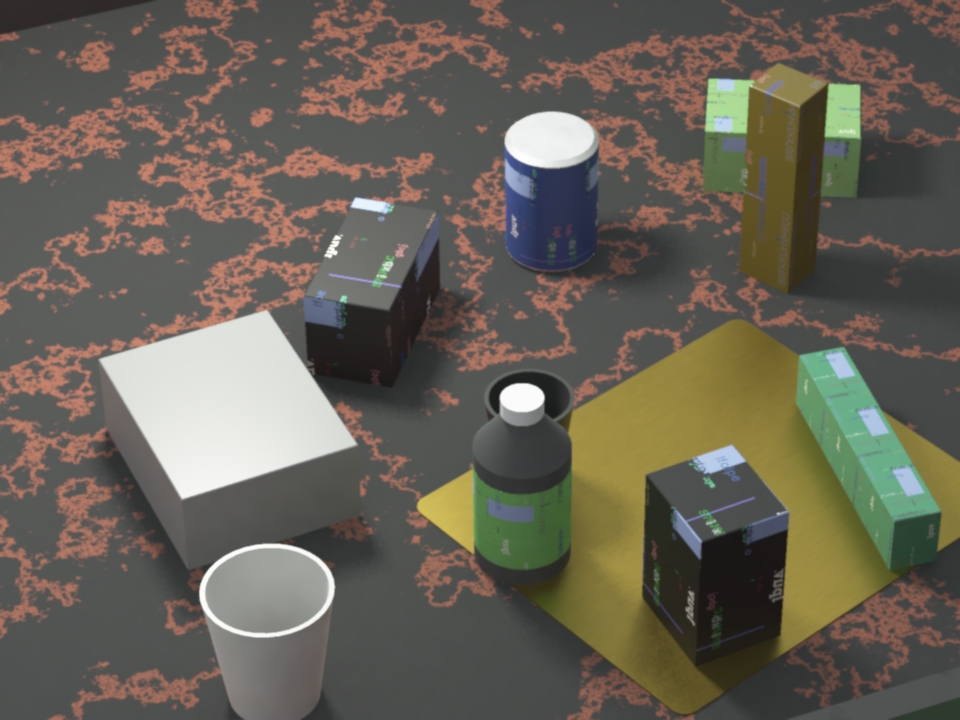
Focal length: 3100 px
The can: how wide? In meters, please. 0.07 m
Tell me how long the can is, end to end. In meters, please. 0.13 m
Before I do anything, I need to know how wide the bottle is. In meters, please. 0.07 m
